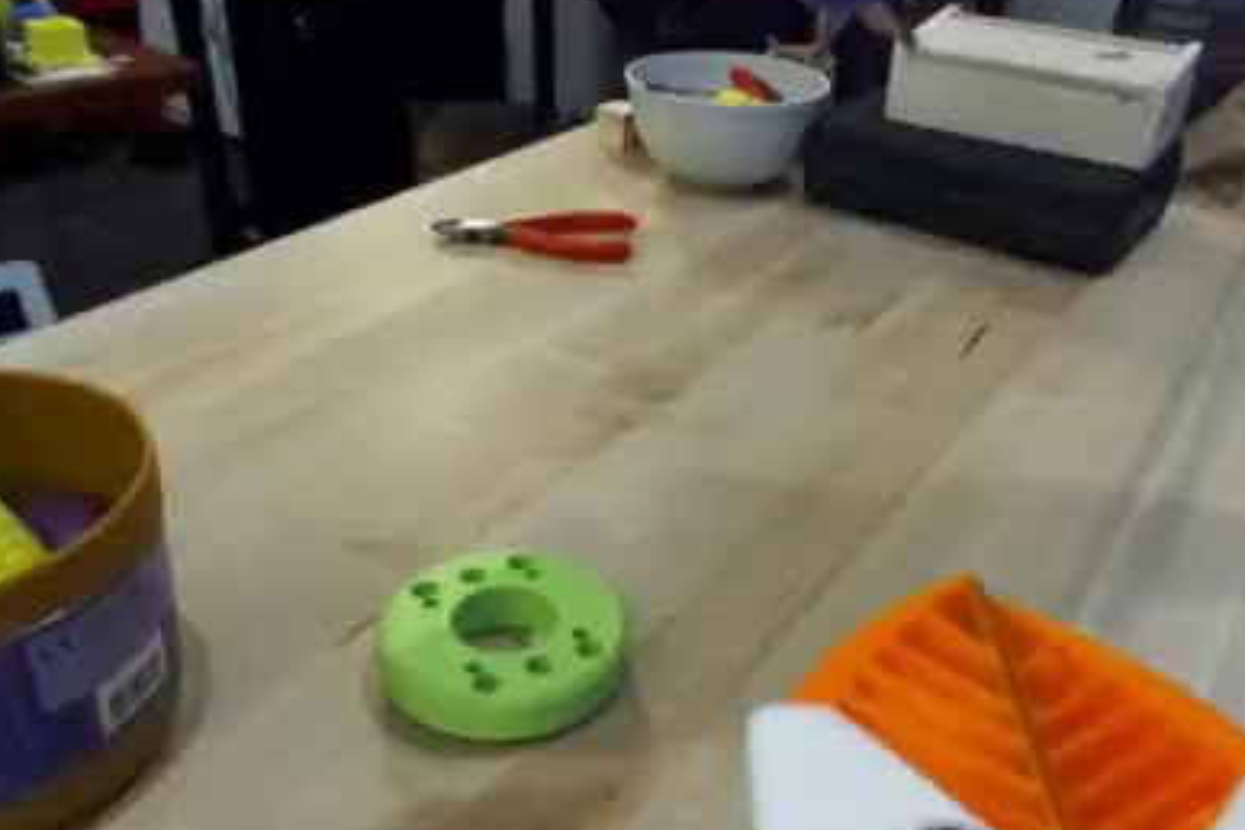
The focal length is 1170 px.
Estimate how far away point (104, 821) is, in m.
0.361
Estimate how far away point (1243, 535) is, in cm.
52.7
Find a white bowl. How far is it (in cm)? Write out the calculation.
Pixel: (719, 143)
Edges: (635, 119), (815, 119)
Size in pixels = 815 - 635 = 180 px
Real size ~ 12.8 cm
Depth = focal length * real size / size in pixels = 1170 * 12.8 / 180 = 83.2 cm
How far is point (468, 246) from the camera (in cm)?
75.7
